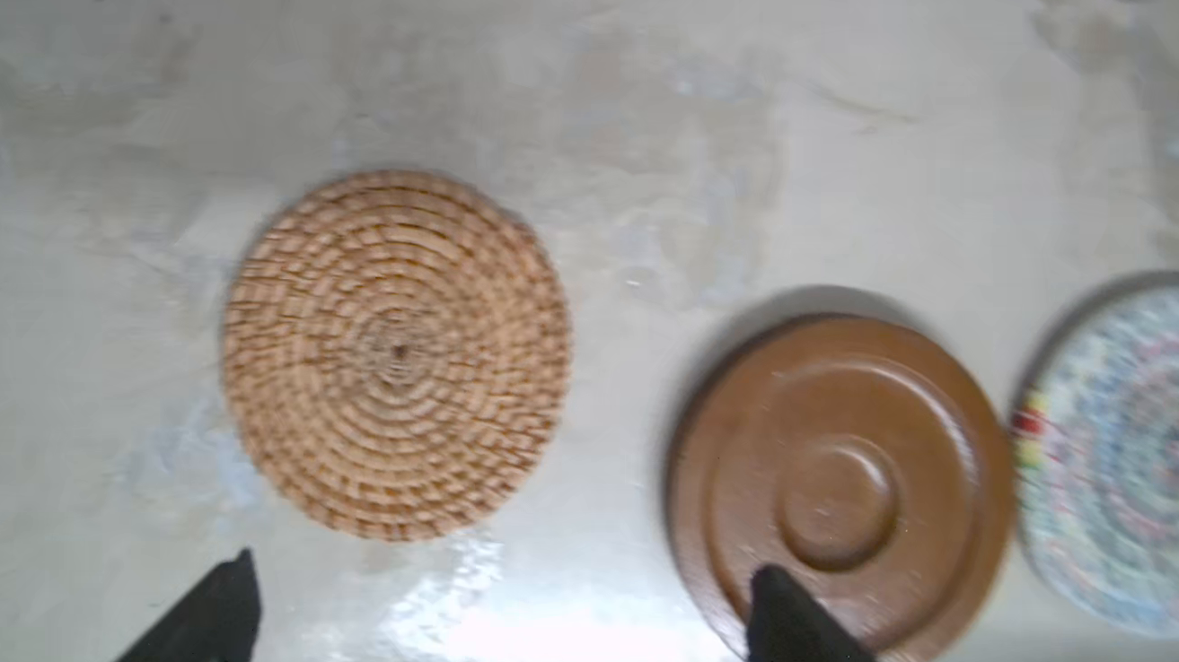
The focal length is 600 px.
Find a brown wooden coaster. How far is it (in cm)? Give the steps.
Pixel: (841, 471)
Edge pixels: (671, 470), (1012, 511)
Apparent size = √((1012 - 671)² + (511 - 470)²) = 343 px
True size ≈ 10.9 cm
Depth = focal length × true size / apparent size = 600 × 10.9 / 343 = 19.1 cm
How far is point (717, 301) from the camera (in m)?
0.190
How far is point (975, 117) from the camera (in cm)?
19.2
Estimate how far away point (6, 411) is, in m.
0.183
